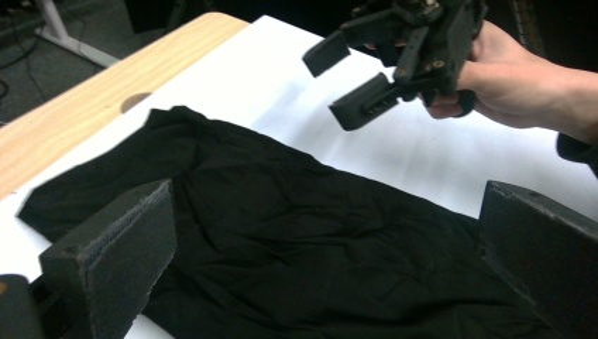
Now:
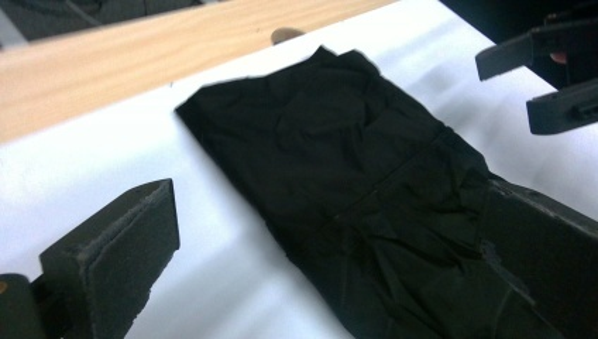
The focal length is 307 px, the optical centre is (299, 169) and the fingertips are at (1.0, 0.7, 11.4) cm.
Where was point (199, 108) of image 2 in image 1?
[34, 209]
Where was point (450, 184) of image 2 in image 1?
[279, 191]
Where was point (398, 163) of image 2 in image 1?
[227, 190]
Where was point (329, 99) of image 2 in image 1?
[162, 156]
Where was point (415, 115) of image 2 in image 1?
[243, 141]
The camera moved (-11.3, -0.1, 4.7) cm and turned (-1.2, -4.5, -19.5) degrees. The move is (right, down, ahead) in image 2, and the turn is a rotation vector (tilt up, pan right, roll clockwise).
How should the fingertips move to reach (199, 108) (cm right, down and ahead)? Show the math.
Same point in image 1: (34, 209)
Lens distortion: small
Without the rotation = (34, 209) rotated by (1.2, 4.5, 19.5) degrees = (76, 119)
Shift in x = 76 - 199 = -123 px
Pixels from centre = 76 - 299 = -223 px
Depth = (focal length * move right - pixels from centre * move ahead) / shift = (307 * (-11.3) - (-223) * 4.7) / (-123) = (-3469.1 - (-1048.1)) / (-123) = -2421 / (-123) = 19.7 cm
Right of the camera = (x - centre x) * depth / focal length = (199 - 299) * 19.7 / 307 = -6.4 cm
Down from the camera = (y - centre y) * depth / focal length = (108 - 169) * 19.7 / 307 = -3.9 cm
From the fingertips = (right, down, depth) - fingertips = (-6.4, -3.9, 19.7) - (1.0, 0.7, 11.4) = (-7.4, -4.6, 8.3) cm
Would closing now pinch that exact spot? no
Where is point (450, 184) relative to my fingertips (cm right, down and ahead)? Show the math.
Same point in image 1: (279, 191)
Lens distortion: small
Without the rotation = (279, 191) rotated by (1.2, 4.5, 19.5) degrees = (298, 181)
Shift in x = 298 - 450 = -152 px
Pixels from centre = 298 - 299 = -1 px
Depth = (focal length * move right - pixels from centre * move ahead) / shift = (307 * (-11.3) - (-1) * 4.7) / (-152) = (-3469.1 - (-4.7)) / (-152) = -3464.4 / (-152) = 22.8 cm
Right of the camera = (x - centre x) * depth / focal length = (450 - 299) * 22.8 / 307 = 11.2 cm
Down from the camera = (y - centre y) * depth / focal length = (184 - 169) * 22.8 / 307 = 1.1 cm
From the fingertips = (right, down, depth) - fingertips = (11.2, 1.1, 22.8) - (1.0, 0.7, 11.4) = (10.2, 0.4, 11.4) cm
Would closing now pinch that exact spot? no
